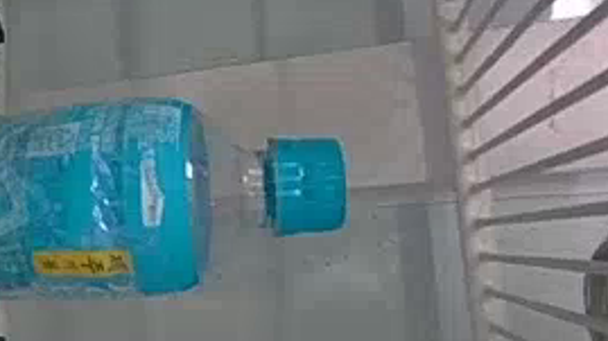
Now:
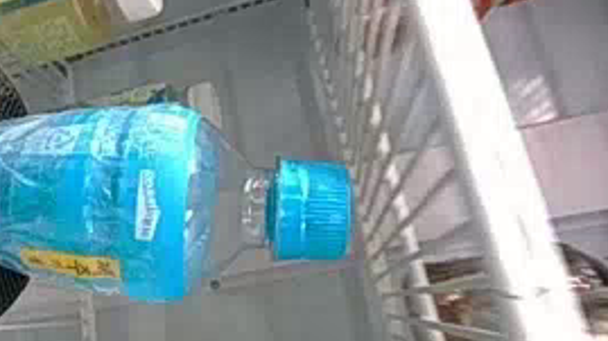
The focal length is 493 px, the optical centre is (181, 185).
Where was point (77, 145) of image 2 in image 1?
moved
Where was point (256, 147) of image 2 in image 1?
[286, 0]
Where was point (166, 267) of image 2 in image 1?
moved
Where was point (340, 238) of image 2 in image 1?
moved
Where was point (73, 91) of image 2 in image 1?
out of view
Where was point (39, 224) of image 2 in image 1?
moved
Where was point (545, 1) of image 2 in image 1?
out of view
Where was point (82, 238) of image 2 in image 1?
moved
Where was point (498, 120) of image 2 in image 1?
out of view
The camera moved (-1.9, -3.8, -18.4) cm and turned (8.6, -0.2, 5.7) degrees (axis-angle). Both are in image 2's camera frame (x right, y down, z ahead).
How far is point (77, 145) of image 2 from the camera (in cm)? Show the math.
In image 1: it moved, so can't triangulate
Depth by eye ≈ 13.8 cm
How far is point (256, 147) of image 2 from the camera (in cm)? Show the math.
In image 1: (286, 0)
Lens distortion: small
Corrected for the turn = (286, 0) rotated by (-8.6, 0.2, -5.7) degrees = (269, 71)
Shift in y = 71 − 147 = -76 px
Pixels from centre = 71 − 185 = -114 px
Depth = (focal length × move down − pixels from centre × move ahead) / shift = (493 × (-3.8) − (-114) × (-18.4)) / (-76) = (-1873.4 − 2097.6) / (-76) = -3971 / (-76) = 52.2 cm
